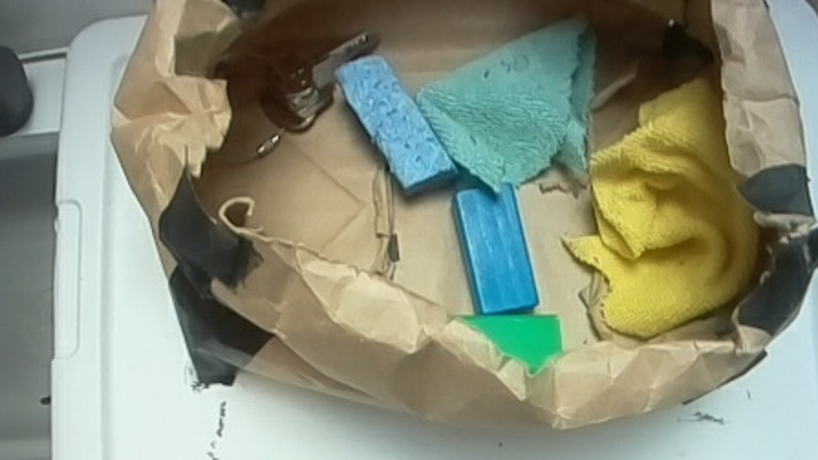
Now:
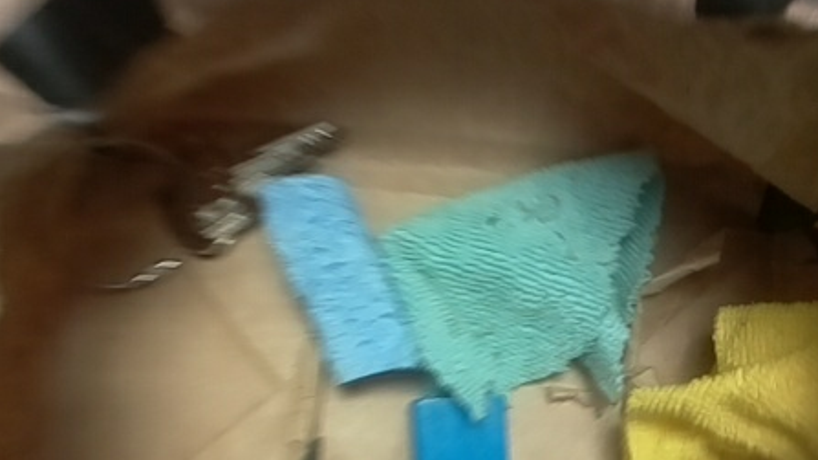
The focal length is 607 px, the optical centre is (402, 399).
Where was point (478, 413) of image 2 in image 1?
[496, 188]
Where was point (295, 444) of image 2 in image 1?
[381, 236]
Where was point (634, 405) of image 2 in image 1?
[593, 166]
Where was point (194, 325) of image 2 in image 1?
[301, 175]
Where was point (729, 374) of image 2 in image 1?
[646, 130]
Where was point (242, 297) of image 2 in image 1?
[329, 153]
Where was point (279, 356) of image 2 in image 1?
[359, 186]
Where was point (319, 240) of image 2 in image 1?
[376, 103]
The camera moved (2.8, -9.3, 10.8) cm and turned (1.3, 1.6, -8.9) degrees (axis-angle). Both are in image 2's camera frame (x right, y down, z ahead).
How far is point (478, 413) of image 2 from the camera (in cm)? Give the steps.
Match in image 1: (496, 188)
Lens distortion: small
Without the rotation = (496, 188) rotated by (-1.3, -1.6, 8.9) degrees = (508, 220)
Shift in y = 220 - 413 = -193 px
Pixels from centre = 220 - 399 = -179 px
Depth = (focal length × move down - pixels from centre × move ahead) / shift = (607 × (-9.3) - (-179) × 10.8) / (-193) = (-5645.1 - (-1933.2)) / (-193) = -3711.9 / (-193) = 19.2 cm
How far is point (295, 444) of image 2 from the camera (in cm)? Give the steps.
Match in image 1: (381, 236)
Lens distortion: small
Without the rotation = (381, 236) rotated by (-1.3, -1.6, 8.9) degrees = (389, 248)
Shift in y = 248 - 444 = -196 px
Pixels from centre = 248 - 399 = -151 px
Depth = (focal length × move down - pixels from centre × move ahead) / shift = (607 × (-9.3) - (-151) × 10.8) / (-196) = (-5645.1 - (-1630.8)) / (-196) = -4014.3 / (-196) = 20.5 cm
